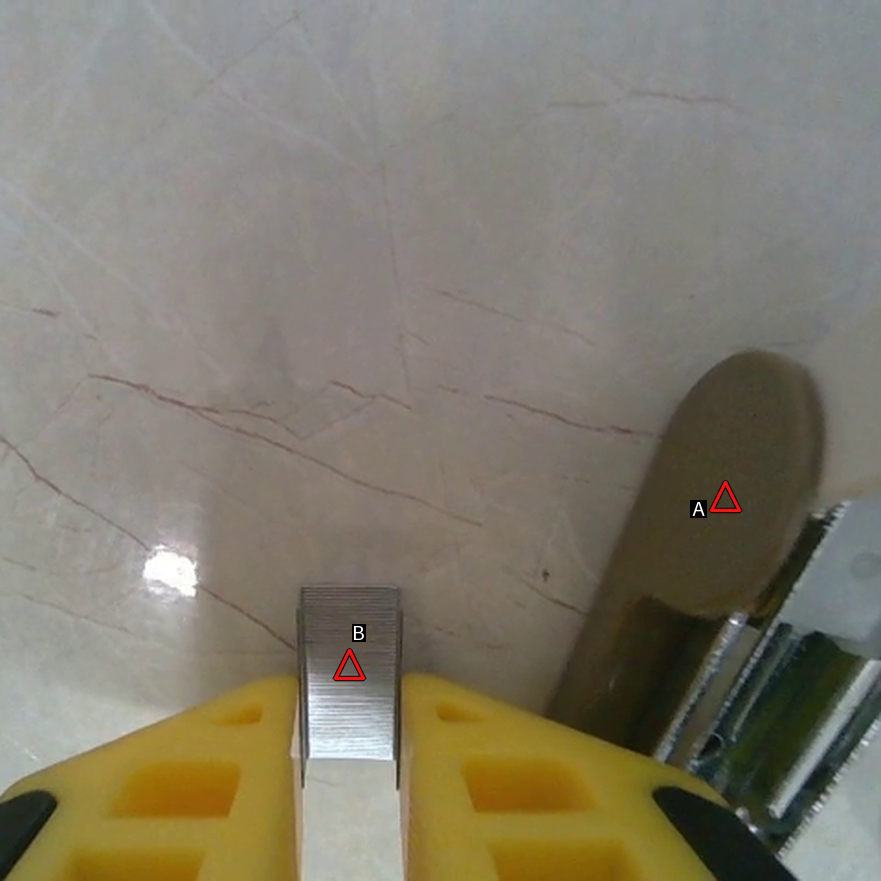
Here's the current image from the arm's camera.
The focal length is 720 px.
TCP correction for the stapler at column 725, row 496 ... Right: 1.4 inches; up: 1.5 inches.
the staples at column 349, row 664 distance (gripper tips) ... 0.3 inches.
